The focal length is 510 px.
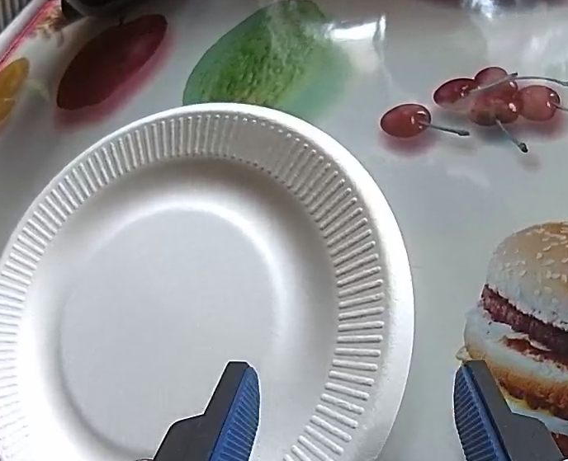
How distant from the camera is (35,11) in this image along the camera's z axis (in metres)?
0.47

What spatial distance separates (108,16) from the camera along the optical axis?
333 millimetres

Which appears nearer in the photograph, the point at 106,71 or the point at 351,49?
the point at 351,49

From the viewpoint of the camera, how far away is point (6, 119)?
1.042 feet

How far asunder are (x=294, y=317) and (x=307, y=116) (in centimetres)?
8.7

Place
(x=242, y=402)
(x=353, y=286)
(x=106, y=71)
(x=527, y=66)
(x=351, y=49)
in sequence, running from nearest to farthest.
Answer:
(x=242, y=402), (x=353, y=286), (x=527, y=66), (x=351, y=49), (x=106, y=71)

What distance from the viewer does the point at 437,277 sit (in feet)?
0.51

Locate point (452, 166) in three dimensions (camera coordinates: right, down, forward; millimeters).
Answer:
(59, -23, 172)

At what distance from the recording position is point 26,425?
0.17m

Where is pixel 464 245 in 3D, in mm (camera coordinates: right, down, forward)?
(58, 5, 156)

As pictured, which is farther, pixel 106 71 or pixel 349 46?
pixel 106 71

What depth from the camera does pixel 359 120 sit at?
197 millimetres

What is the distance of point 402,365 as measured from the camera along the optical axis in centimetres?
13.5

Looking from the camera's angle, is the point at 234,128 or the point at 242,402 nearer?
the point at 242,402

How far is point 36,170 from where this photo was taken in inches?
10.56

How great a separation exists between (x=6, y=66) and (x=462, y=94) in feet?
1.20

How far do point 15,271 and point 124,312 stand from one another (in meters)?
0.06

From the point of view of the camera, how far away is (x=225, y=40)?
0.26 metres

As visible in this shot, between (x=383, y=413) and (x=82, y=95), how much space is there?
0.838 feet

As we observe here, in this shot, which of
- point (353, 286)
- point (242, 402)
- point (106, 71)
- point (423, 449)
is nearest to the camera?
point (242, 402)

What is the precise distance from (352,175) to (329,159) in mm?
11

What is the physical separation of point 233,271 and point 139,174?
2.48 inches

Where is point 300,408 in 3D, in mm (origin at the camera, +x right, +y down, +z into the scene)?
(4, 54, 147)
